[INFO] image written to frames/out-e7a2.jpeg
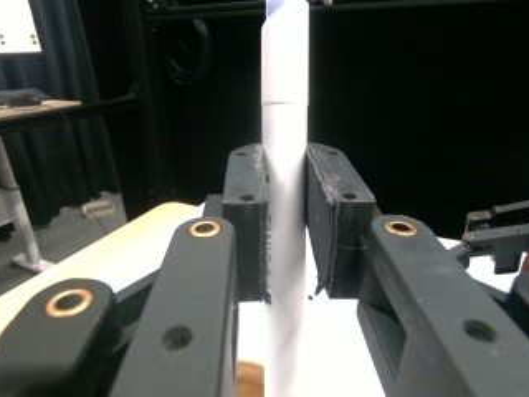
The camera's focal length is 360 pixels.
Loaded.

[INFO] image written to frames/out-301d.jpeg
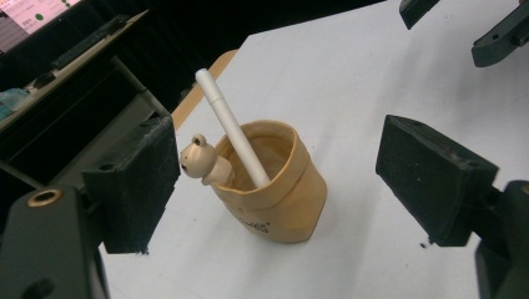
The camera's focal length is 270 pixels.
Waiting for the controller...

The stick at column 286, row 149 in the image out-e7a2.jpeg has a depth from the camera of 94 mm.
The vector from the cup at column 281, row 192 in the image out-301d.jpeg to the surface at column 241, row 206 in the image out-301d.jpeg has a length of 31 mm.
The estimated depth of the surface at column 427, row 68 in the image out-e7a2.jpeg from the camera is 753 mm.
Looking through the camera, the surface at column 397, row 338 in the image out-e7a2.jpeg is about 67 mm away.
